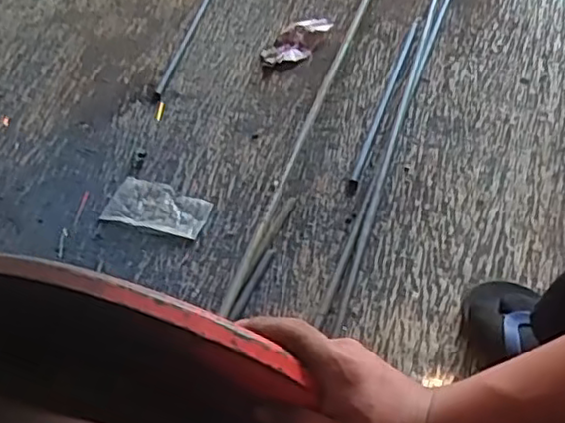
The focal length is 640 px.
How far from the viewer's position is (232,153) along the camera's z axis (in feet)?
3.106

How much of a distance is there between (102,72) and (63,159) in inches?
7.50

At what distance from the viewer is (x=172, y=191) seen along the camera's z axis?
0.924 m

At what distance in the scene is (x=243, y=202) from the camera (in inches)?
35.41

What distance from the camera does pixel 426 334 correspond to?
75.4 cm

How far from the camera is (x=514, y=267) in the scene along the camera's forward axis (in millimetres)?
789

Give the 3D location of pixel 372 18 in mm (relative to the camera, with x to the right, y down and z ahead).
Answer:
(151, -326, 1065)

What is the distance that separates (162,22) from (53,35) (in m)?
0.195

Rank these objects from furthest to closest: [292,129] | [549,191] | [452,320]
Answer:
1. [292,129]
2. [549,191]
3. [452,320]

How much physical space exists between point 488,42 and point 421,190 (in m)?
0.318

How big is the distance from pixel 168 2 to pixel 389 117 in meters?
0.489

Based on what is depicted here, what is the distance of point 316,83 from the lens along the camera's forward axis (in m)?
1.007

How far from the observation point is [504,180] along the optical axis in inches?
34.11

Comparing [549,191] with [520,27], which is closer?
[549,191]

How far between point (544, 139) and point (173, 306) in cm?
69.0

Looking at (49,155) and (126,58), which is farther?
(126,58)

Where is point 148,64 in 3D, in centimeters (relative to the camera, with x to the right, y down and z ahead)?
(-22.3, -24.8, 109.2)

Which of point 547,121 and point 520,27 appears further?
point 520,27

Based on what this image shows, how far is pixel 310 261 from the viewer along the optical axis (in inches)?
32.57

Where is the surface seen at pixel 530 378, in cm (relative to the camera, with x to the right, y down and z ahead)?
(14.0, 9.5, 35.6)

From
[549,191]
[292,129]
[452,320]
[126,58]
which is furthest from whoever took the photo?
[126,58]

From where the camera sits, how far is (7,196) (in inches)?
38.01

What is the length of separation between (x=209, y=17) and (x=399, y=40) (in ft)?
1.127
